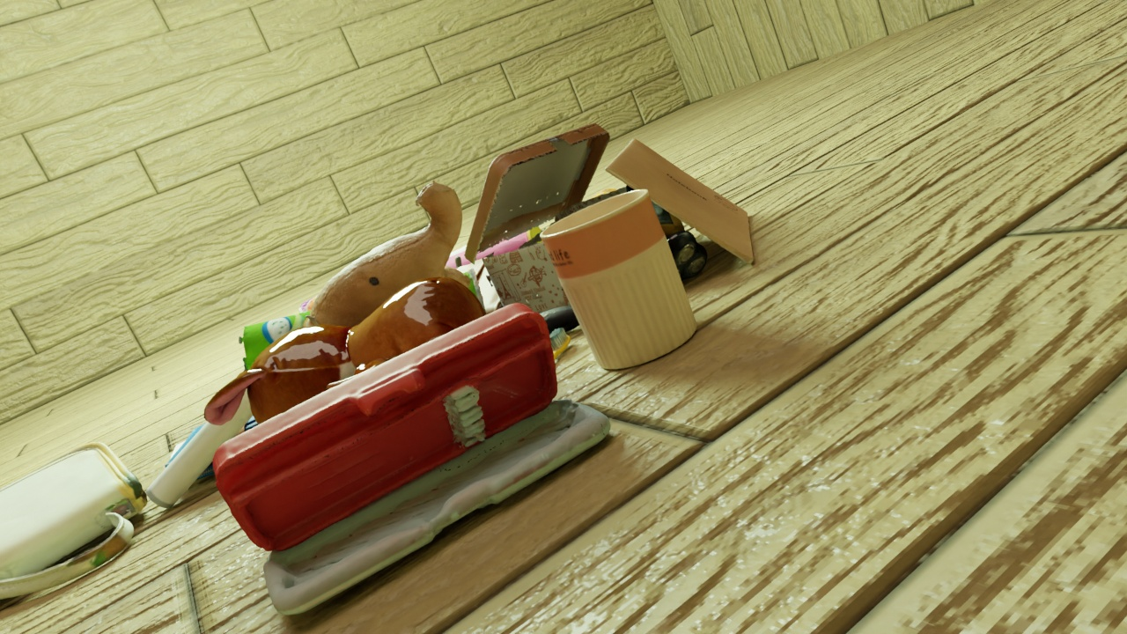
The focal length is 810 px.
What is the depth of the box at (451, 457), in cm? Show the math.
Edge pixels: (244, 533), (554, 367)
Actual size across the line of sight ≈ 19.4 cm
Size in pixels = √((554 − 244)² + (533 − 367)²) = 352 px
Depth = focal length × actual size / size in pixels = 810 × 19.4 / 352 = 44.6 cm
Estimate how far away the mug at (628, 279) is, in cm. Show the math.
Edge pixels: (591, 204), (653, 359)
Actual size across the line of sight ≈ 12.2 cm
Size in pixels = √((653 − 591)² + (359 − 204)²) = 167 px
Depth = focal length × actual size / size in pixels = 810 × 12.2 / 167 = 59.2 cm
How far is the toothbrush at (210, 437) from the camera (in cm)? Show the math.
Edge pixels: (284, 317), (167, 507)
Actual size across the line of sight ≈ 19.5 cm
Size in pixels = √((284 − 167)² + (507 − 317)²) = 223 px
Depth = focal length × actual size / size in pixels = 810 × 19.5 / 223 = 70.8 cm
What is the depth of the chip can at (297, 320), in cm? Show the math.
Edge pixels: (242, 345), (476, 272)
Actual size across the line of sight ≈ 24.4 cm
Size in pixels = √((476 − 242)² + (345 − 272)²) = 245 px
Depth = focal length × actual size / size in pixels = 810 × 24.4 / 245 = 80.7 cm
